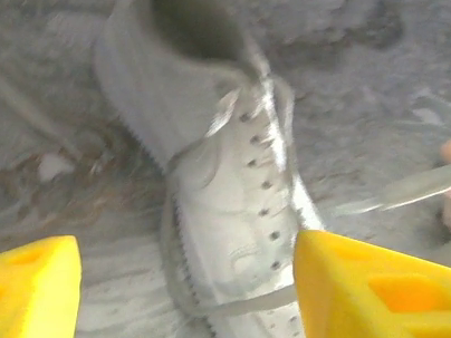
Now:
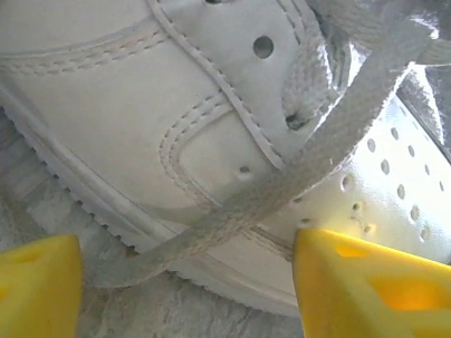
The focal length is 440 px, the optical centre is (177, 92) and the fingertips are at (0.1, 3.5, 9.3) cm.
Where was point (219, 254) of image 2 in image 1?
[235, 322]
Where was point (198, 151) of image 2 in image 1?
[241, 262]
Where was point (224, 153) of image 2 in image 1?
[250, 267]
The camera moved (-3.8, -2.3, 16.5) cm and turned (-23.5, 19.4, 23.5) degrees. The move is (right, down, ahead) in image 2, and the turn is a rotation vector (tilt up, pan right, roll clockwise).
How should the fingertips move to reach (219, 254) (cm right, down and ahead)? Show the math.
Same point in image 1: (235, 322)
Lens distortion: small
With the camera's turn undone = (235, 322) rotated by (23.5, -19.4, -23.5) degrees = (131, 118)
Shift in y = 118 - 254 = -136 px
Pixels from centre = 118 - 92 = 26 px
Depth = (focal length * move down - pixels from centre * move ahead) / shift = (440 * (-2.3) - 26 * 16.5) / (-136) = (-1012 - 429) / (-136) = -1441 / (-136) = 10.6 cm
Right of the camera = (x - centre x) * depth / focal length = (219 - 177) * 10.6 / 440 = 1.0 cm
Down from the camera = (y - centre y) * depth / focal length = (254 - 92) * 10.6 / 440 = 3.9 cm
Offset = (right, down, depth) - fingertips = (1.0, 3.9, 10.6) - (0.1, 3.5, 9.3) = (0.9, 0.4, 1.3) cm
Between the fingers? maybe
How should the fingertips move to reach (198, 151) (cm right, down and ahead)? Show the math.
Same point in image 1: (241, 262)
Lens distortion: small
With the camera's turn undone = (241, 262) rotated by (23.5, -19.4, -23.5) degrees = (116, 70)
Shift in x = 116 - 198 = -82 px
Pixels from centre = 116 - 177 = -61 px
Depth = (focal length * move right - pixels from centre * move ahead) / shift = (440 * (-3.8) - (-61) * 16.5) / (-82) = (-1672 - (-1006.5)) / (-82) = -665.5 / (-82) = 8.1 cm
Right of the camera = (x - centre x) * depth / focal length = (198 - 177) * 8.1 / 440 = 0.4 cm
Down from the camera = (y - centre y) * depth / focal length = (151 - 92) * 8.1 / 440 = 1.1 cm
Offset = (right, down, depth) - fingertips = (0.4, 1.1, 8.1) - (0.1, 3.5, 9.3) = (0.3, -2.4, -1.2) cm
Between the fingers? no
